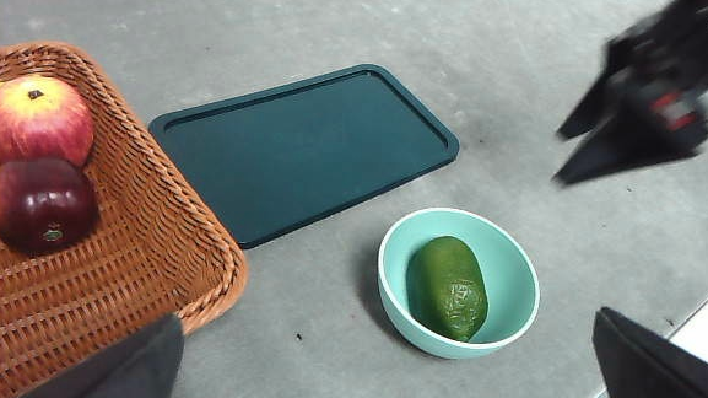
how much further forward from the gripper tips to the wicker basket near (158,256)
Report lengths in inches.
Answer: 10.1 inches
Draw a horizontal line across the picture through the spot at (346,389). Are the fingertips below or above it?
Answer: above
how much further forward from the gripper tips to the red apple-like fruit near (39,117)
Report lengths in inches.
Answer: 10.8 inches
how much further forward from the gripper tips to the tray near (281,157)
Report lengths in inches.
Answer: 15.2 inches
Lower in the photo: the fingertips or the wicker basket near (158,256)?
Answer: the fingertips
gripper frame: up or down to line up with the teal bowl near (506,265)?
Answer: down
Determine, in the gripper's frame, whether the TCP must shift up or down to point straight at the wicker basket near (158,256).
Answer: down
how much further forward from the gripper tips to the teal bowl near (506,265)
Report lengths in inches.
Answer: 11.2 inches
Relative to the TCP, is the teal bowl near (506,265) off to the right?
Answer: yes
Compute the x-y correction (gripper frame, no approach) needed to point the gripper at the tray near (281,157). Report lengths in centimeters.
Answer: left by 10.1 centimeters, then down by 7.8 centimeters
